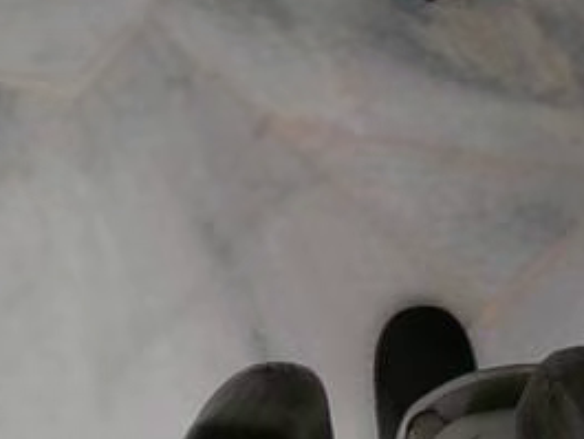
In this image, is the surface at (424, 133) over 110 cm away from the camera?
no
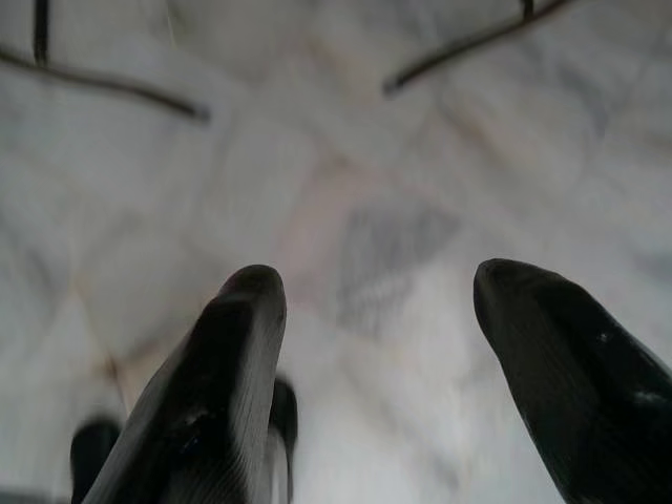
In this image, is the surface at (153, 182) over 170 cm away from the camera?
no
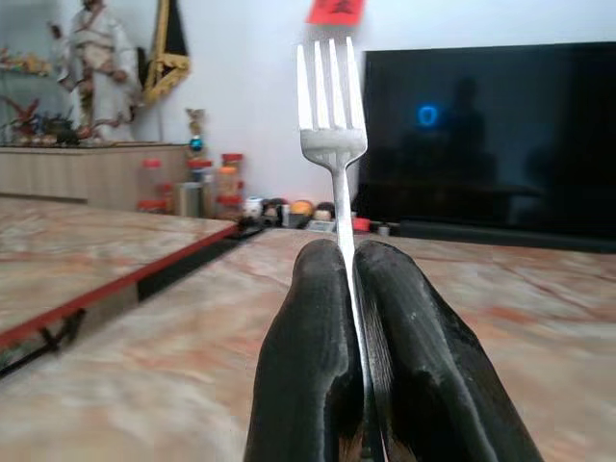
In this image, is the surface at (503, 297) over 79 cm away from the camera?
no
